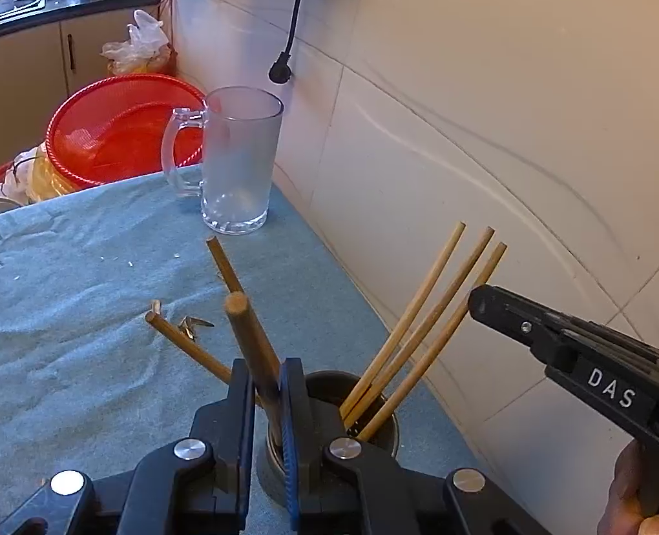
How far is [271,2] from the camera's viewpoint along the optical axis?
1.858 feet

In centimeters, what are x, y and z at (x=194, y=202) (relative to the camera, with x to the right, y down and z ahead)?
(-16.4, -8.1, 46.3)

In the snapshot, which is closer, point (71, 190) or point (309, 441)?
point (309, 441)

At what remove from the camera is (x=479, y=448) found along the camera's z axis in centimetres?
48.9

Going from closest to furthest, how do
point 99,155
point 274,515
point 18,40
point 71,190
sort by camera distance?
point 274,515, point 71,190, point 99,155, point 18,40

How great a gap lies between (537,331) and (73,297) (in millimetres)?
382

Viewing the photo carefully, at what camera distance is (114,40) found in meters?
1.00

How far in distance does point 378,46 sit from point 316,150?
21.6cm

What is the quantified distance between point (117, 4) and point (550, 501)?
5.139 ft

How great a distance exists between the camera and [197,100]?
2.381 ft

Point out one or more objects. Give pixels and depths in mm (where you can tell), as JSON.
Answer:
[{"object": "dark metal holder", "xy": [390, 438], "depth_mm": 233}, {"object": "red basket", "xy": [117, 139], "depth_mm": 749}, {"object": "glass mug", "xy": [236, 161]}, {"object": "brown chopstick", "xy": [249, 335]}]

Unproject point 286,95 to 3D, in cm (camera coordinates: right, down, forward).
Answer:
(-6.6, -29.6, 63.3)

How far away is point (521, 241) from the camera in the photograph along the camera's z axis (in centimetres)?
37.3

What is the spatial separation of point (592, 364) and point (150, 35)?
116.0cm

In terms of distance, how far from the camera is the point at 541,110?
30.8cm

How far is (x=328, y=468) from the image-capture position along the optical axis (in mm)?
76

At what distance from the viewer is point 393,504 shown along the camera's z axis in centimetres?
6.3

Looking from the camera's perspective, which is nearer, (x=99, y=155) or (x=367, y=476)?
(x=367, y=476)
